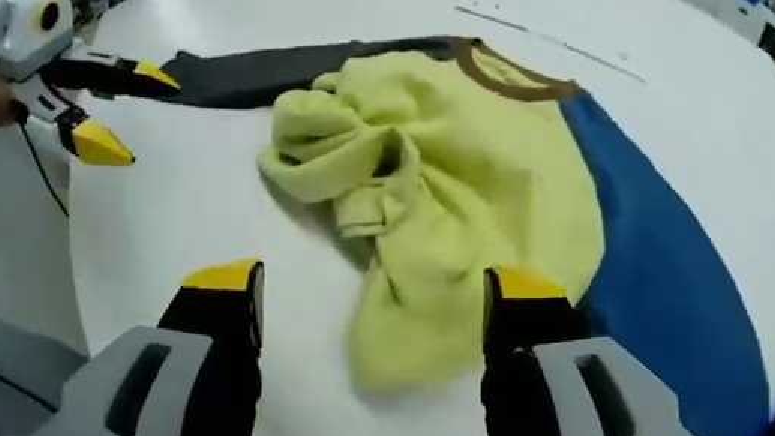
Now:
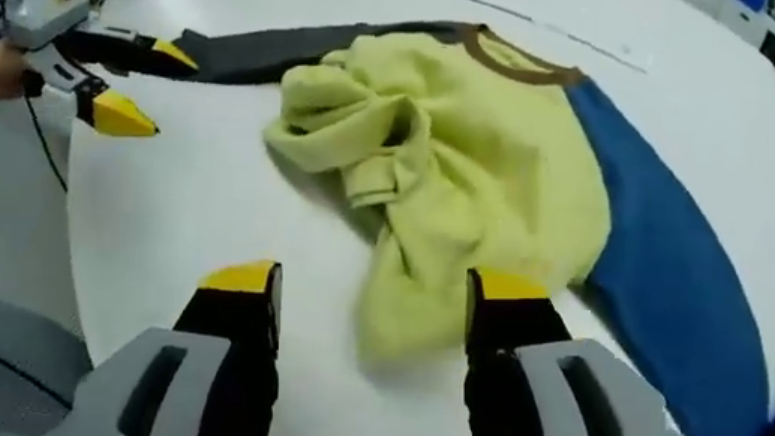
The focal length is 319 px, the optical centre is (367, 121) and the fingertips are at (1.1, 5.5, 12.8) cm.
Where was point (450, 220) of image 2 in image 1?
[440, 249]
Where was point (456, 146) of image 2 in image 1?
[446, 169]
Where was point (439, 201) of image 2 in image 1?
[429, 230]
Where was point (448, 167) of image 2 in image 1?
[439, 191]
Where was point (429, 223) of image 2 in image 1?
[418, 254]
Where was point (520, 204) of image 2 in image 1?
[512, 229]
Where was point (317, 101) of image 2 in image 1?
[307, 129]
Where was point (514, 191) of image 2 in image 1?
[506, 215]
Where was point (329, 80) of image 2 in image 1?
[318, 108]
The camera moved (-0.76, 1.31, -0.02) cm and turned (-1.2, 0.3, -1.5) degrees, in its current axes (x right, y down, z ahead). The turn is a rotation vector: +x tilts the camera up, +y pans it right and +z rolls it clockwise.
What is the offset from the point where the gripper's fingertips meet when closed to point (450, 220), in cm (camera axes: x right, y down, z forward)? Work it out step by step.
Match in image 1: (440, 249)
Lens distortion: too large to triangulate
Depth ≈ 14.8 cm
Right of the camera ≈ 4.1 cm
Down from the camera ≈ 4.9 cm
Offset = (right, down, depth) - fingertips = (4.1, 4.9, 14.8) - (1.1, 5.5, 12.8) = (3.0, -0.6, 2.0) cm
Between the fingers? no
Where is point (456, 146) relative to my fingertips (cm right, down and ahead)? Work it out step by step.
Match in image 1: (446, 169)
Lens distortion: too large to triangulate
Depth ≈ 20.3 cm
Right of the camera = (x - centre x) × depth / focal length = (456 - 367) × 20.3 / 319 = 5.7 cm
Down from the camera = (y - centre y) × depth / focal length = (146 - 121) × 20.3 / 319 = 1.6 cm
Offset = (right, down, depth) - fingertips = (5.7, 1.6, 20.3) - (1.1, 5.5, 12.8) = (4.6, -3.9, 7.5) cm
Between the fingers? no
